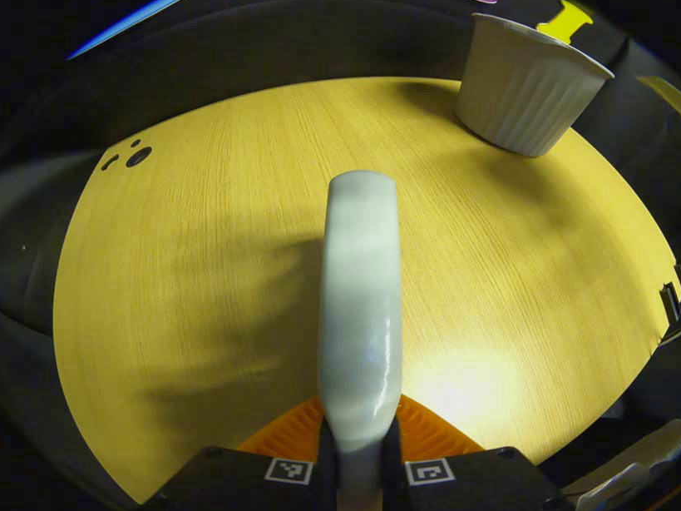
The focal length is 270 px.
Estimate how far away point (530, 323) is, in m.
0.206
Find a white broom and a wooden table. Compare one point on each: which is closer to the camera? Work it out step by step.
White broom: pixel (361, 285), depth ≈ 11.1 cm
Wooden table: pixel (199, 260), depth ≈ 21.4 cm
Comparison: 11.1 < 21.4
Closer to the camera: white broom
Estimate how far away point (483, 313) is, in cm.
20.8
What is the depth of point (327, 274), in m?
0.114
